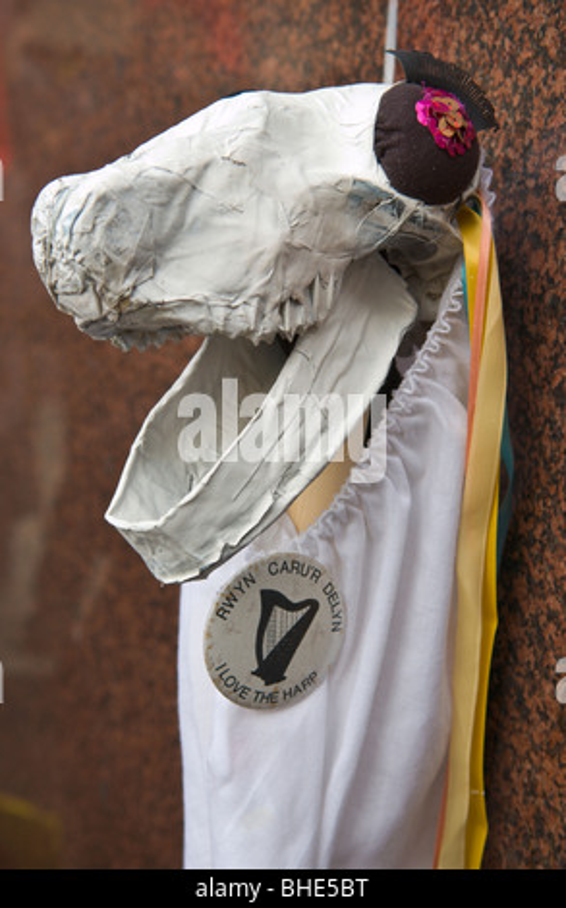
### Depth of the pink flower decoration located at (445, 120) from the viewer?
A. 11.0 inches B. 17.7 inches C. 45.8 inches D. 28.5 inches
D. 28.5 inches

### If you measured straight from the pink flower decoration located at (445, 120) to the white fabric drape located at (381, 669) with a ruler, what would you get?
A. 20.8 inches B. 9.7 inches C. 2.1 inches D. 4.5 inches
B. 9.7 inches

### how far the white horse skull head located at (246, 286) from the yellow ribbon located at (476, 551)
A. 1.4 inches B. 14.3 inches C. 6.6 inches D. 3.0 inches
C. 6.6 inches

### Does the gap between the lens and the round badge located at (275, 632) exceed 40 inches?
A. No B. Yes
A. No

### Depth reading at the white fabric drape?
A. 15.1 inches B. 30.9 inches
B. 30.9 inches

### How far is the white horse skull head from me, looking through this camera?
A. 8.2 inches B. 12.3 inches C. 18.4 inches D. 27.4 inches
D. 27.4 inches

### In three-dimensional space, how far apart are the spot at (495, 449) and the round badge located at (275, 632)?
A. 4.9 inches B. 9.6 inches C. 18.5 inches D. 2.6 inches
A. 4.9 inches

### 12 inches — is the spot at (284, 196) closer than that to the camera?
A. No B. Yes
A. No

